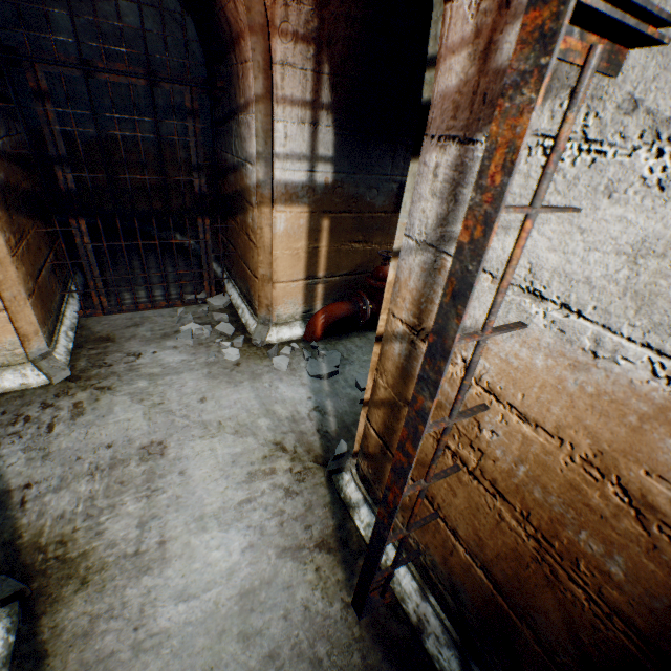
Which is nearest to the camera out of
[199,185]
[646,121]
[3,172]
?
[646,121]

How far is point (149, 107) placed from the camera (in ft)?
16.2

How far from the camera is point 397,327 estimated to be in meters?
1.42

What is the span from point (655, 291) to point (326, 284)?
2949 mm

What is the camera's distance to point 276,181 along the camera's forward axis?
2.75 metres

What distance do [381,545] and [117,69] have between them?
3.76 metres

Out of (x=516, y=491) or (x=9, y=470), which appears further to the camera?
(x=9, y=470)

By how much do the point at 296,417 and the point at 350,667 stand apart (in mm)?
1450

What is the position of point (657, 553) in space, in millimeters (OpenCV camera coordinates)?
(709, 478, 737)

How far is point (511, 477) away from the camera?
3.42ft

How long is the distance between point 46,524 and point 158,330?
6.45 ft

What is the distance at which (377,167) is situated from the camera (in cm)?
309

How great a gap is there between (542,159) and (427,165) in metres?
0.41

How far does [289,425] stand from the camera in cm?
252

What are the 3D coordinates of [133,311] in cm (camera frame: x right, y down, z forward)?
(-218, -25, 362)

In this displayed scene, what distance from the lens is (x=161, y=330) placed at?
11.2ft

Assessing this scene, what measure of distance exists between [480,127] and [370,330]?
9.74 feet

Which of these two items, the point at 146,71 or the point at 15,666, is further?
the point at 146,71

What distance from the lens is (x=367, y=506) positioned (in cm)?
190

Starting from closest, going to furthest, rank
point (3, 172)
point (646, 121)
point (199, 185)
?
point (646, 121), point (3, 172), point (199, 185)

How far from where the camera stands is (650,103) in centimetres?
63

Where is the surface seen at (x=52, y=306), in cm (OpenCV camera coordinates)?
(-251, -26, 298)

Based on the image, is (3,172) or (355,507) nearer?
(355,507)
